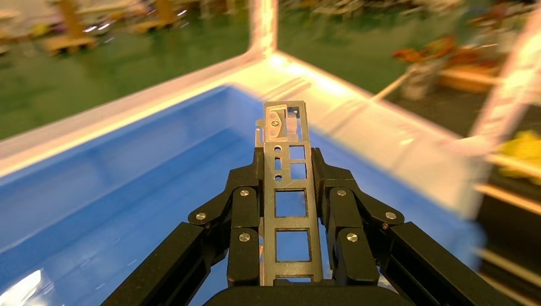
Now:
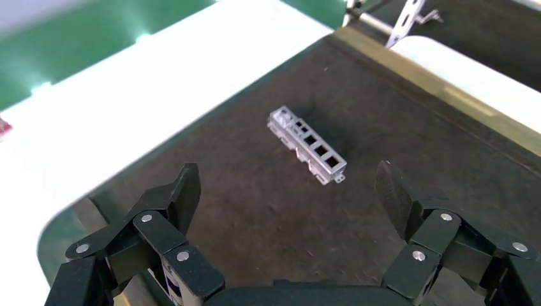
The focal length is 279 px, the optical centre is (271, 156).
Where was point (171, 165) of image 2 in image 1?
out of view
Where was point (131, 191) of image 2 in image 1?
out of view
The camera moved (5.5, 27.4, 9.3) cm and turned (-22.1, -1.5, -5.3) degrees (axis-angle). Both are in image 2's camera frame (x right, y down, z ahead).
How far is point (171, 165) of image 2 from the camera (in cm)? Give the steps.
In image 1: out of view, so can't triangulate
Depth by eye ≈ 35.6 cm
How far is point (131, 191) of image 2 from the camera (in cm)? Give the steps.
In image 1: out of view, so can't triangulate
Depth by eye ≈ 33.7 cm
